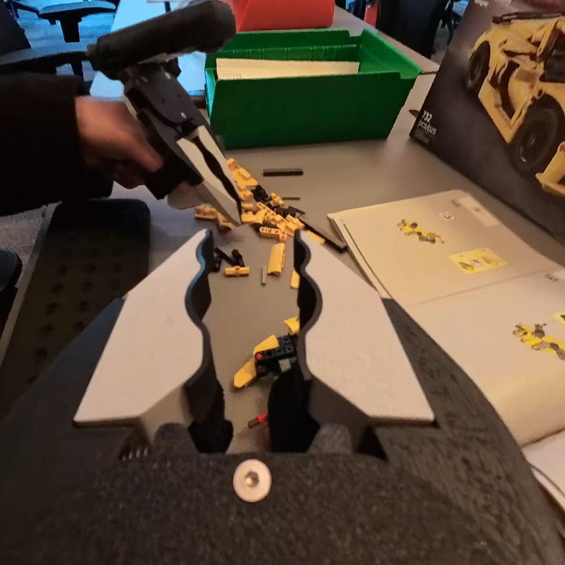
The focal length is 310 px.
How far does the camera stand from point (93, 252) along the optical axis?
0.947ft

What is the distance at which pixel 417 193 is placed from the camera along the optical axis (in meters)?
0.418

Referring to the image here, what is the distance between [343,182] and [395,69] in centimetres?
21.2

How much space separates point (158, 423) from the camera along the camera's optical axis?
0.210 ft

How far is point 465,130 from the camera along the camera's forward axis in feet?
1.396

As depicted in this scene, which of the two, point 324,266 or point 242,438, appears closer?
point 324,266

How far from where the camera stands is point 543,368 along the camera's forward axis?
24.8cm

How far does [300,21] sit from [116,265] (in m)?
0.896

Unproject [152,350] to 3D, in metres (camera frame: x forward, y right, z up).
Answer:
(0.075, -0.032, -0.017)

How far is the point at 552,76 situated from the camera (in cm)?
33.3

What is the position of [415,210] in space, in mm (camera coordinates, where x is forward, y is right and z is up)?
(392, 162, 90)

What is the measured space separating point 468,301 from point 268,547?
0.310 metres

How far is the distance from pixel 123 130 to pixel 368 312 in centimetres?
27.8

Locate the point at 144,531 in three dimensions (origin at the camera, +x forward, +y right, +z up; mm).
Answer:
(45, -20, -35)

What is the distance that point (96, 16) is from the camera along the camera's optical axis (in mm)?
3182

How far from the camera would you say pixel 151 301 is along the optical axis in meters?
0.090

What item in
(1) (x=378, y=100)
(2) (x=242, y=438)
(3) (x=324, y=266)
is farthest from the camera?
(1) (x=378, y=100)

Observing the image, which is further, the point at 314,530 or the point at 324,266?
the point at 324,266

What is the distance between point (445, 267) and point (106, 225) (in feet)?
1.173

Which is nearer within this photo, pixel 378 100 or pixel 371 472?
pixel 371 472

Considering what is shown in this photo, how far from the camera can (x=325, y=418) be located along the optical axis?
0.074 metres

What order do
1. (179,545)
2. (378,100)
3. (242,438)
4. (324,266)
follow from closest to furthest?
1. (179,545)
2. (324,266)
3. (242,438)
4. (378,100)

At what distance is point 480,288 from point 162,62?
355 millimetres
